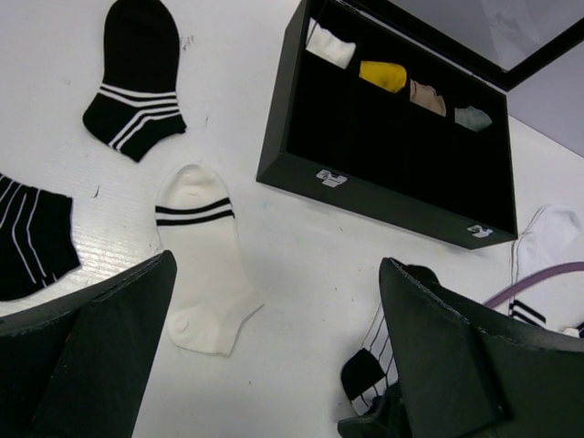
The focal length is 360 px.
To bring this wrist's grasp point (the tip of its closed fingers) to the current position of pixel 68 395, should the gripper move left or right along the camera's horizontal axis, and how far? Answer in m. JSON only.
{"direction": "left", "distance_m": 0.044}

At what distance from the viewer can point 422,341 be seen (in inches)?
4.00

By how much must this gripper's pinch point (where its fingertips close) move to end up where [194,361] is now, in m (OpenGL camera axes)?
(-0.087, -0.118, -0.194)

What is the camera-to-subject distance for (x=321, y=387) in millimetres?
388

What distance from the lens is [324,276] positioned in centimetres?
42.5

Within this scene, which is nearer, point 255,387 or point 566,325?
point 255,387

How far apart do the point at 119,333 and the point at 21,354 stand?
3.7cm

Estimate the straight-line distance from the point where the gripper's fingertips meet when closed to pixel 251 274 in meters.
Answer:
0.25

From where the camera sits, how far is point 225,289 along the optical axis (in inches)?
14.56

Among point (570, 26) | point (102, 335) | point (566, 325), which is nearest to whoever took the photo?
point (102, 335)

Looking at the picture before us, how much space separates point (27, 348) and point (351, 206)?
0.41 metres

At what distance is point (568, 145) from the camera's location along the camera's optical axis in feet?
2.40

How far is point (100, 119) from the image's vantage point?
0.36 metres

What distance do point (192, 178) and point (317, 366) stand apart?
24.5cm

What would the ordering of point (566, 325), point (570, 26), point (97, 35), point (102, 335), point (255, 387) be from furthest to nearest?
point (566, 325)
point (570, 26)
point (97, 35)
point (255, 387)
point (102, 335)

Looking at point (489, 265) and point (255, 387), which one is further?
point (489, 265)

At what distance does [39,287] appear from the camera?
1.002 ft

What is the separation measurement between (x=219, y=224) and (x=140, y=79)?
0.596 ft

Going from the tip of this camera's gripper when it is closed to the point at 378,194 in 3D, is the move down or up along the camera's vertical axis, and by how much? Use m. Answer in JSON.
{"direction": "up", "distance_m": 0.048}

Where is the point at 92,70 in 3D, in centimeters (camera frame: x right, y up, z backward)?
(-21.0, 16.0, -37.5)

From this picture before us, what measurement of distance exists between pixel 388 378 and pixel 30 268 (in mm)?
384

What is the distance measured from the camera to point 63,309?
0.282ft

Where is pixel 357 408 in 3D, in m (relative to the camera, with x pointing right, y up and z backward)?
(0.074, -0.207, -0.392)

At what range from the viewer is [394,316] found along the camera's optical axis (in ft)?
0.42

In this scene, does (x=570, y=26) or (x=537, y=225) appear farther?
(x=537, y=225)

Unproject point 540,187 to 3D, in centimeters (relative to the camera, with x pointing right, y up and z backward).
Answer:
(46.6, 6.3, -65.9)
